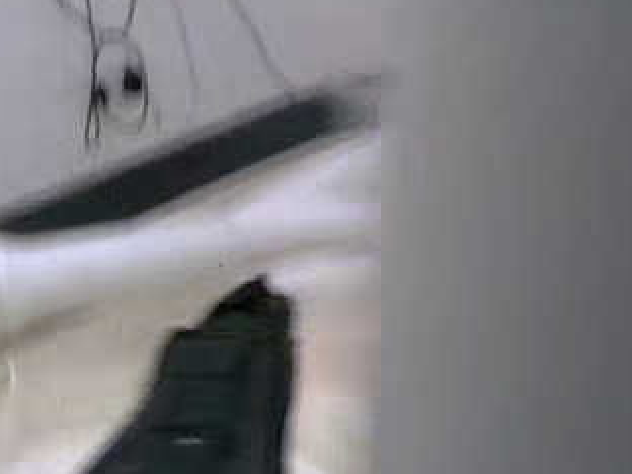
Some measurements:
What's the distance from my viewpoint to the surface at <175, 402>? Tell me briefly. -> Roughly 79 millimeters.
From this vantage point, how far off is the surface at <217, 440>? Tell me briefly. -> Maybe 74 millimeters.
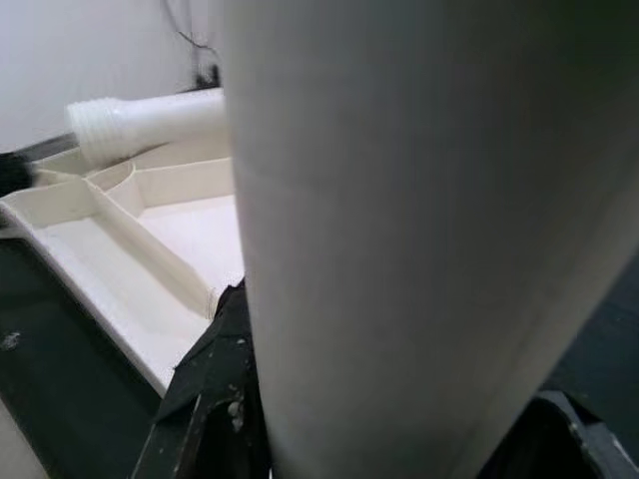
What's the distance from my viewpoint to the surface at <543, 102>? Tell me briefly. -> Roughly 45 millimeters.
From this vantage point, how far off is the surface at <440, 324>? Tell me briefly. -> Maybe 57 millimeters.
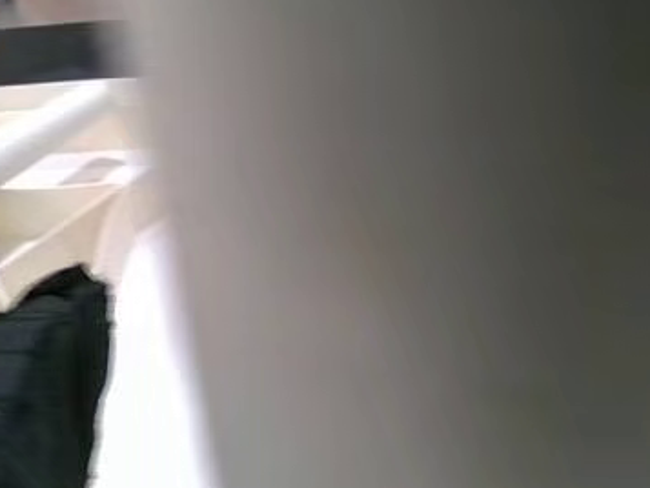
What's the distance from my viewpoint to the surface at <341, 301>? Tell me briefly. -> Roughly 61 millimeters.
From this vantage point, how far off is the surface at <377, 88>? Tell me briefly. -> Maybe 52 millimeters.
